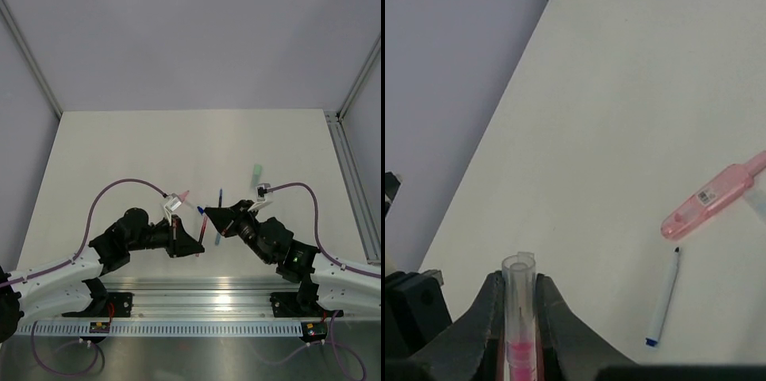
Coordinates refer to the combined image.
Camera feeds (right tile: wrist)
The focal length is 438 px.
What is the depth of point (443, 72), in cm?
76.8
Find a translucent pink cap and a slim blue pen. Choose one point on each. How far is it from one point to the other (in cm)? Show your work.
Translucent pink cap: at (521, 358), depth ~ 14.8 cm
Slim blue pen: at (663, 297), depth ~ 36.7 cm
Gap across the image ~ 11.8 cm
Depth gap = 36.7 - 14.8 = 21.9 cm
Straight-line distance = sqrt(gap across the image**2 + depth gap**2) = sqrt(11.8**2 + 21.9**2) = 24.9 cm
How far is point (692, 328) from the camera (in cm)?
33.9
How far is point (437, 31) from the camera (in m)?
0.75
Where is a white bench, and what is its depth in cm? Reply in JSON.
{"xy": [667, 92], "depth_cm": 47.7}
